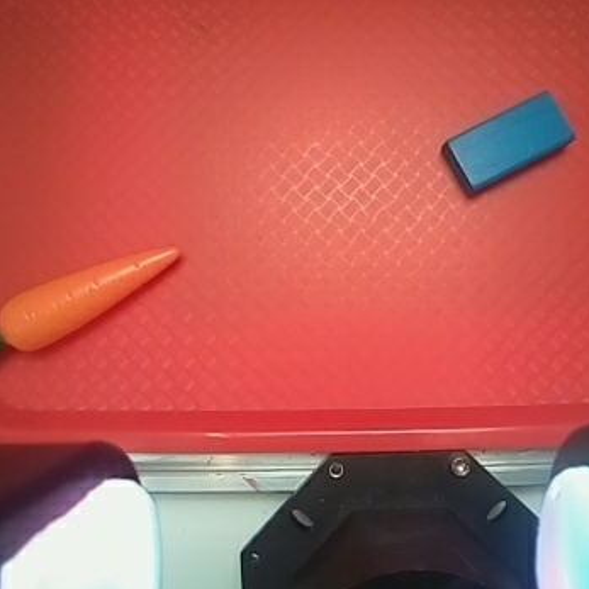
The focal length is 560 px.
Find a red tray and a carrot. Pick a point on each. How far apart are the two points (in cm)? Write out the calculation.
Red tray: pixel (319, 425), depth ≈ 27.9 cm
Carrot: pixel (72, 304), depth ≈ 27.9 cm
Offset across the image ≈ 13.8 cm
Depth offset = 27.9 - 27.9 = 0.0 cm
Total distance = √(offset across the image² + depth offset²) = √(13.8² + 0.0²) = 13.8 cm
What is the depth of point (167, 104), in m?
0.303
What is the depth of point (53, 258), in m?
0.298
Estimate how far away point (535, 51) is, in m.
0.302
